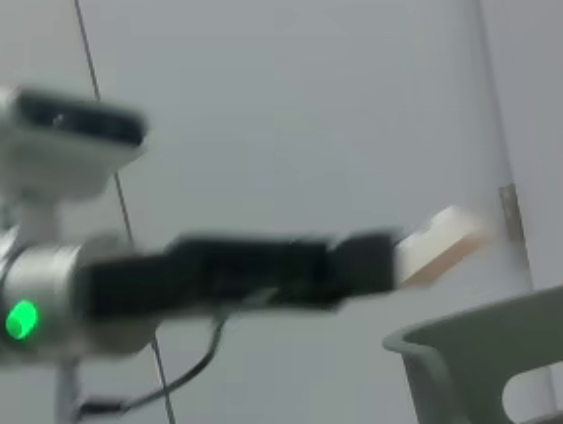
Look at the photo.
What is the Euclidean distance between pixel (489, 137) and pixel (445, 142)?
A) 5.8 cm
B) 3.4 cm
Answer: B) 3.4 cm
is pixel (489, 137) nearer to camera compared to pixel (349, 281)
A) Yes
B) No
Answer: B) No
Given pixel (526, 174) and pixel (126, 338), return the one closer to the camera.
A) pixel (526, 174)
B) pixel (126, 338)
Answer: B) pixel (126, 338)
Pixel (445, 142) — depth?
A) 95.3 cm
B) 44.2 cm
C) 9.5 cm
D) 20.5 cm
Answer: A) 95.3 cm
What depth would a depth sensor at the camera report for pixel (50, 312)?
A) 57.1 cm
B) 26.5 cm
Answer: A) 57.1 cm
